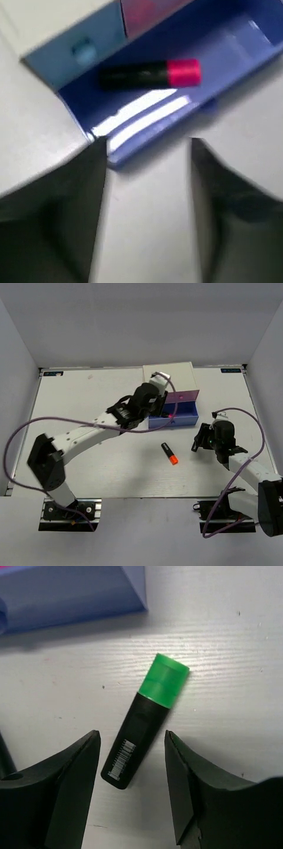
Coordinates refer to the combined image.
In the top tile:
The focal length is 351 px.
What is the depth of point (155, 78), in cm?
36.0
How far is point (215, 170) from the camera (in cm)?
10.3
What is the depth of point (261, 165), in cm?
36.3
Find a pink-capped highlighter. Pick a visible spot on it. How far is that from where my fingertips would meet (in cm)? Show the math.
Where the fingertips would meet: pixel (148, 145), depth ≈ 14.9 cm
Pink-capped highlighter: pixel (150, 74), depth ≈ 36.0 cm
Ahead = object depth − fingertip depth = 36.0 − 14.9 = 21.1 cm
Right of the fingertips ≈ -0.6 cm
Down from the fingertips ≈ -4.9 cm
Distance = √(ahead² + right² + down²) = √(21.1² + (-0.6)² + (-4.9)²) = 21.7 cm
